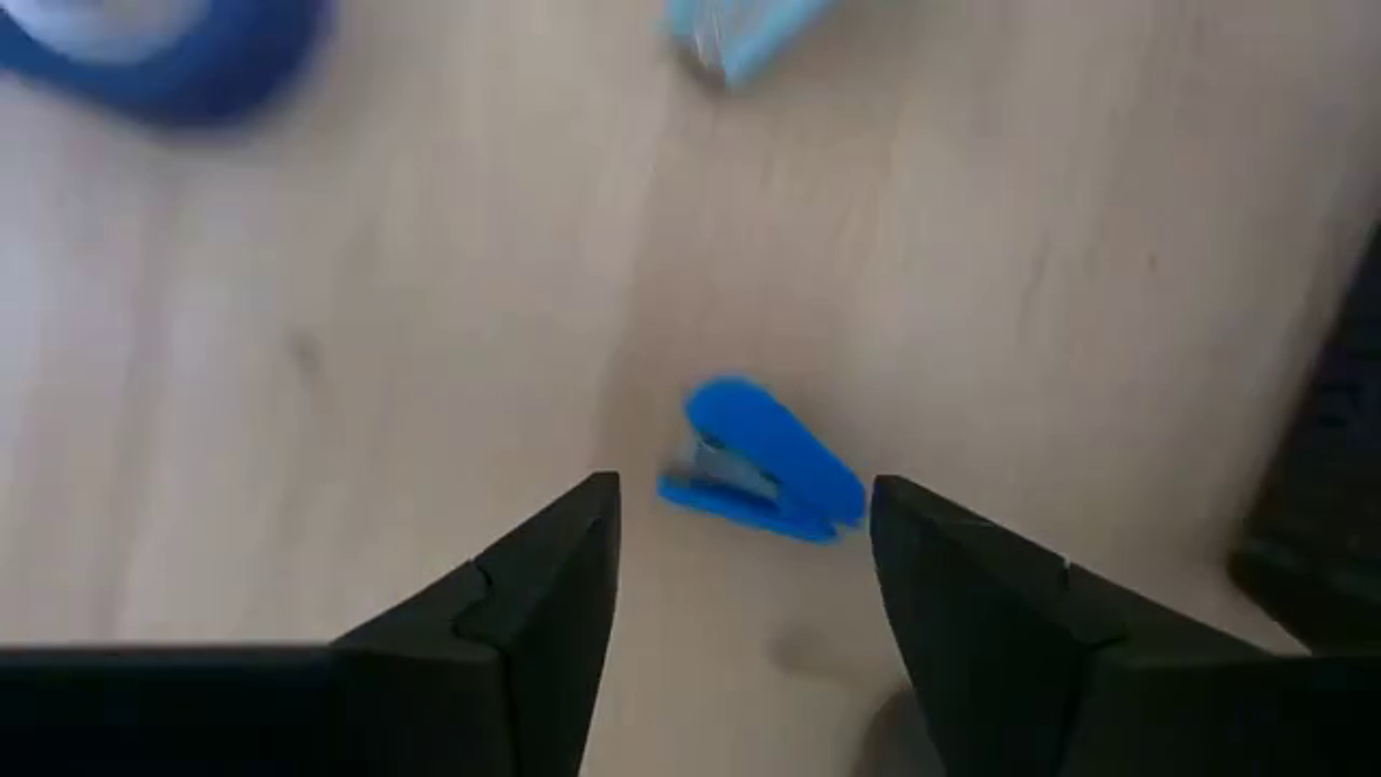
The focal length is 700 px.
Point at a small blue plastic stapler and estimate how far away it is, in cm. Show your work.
Pixel: (760, 462)
Opposite edges: (753, 526), (789, 409)
Size in pixels = √((789 − 753)² + (526 − 409)²) = 122 px
True size ≈ 2.5 cm
Depth = focal length × true size ÷ size in pixels = 700 × 2.5 ÷ 122 = 14.3 cm
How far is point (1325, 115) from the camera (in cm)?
14.7
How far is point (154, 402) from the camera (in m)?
0.15
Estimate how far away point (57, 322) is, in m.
0.15
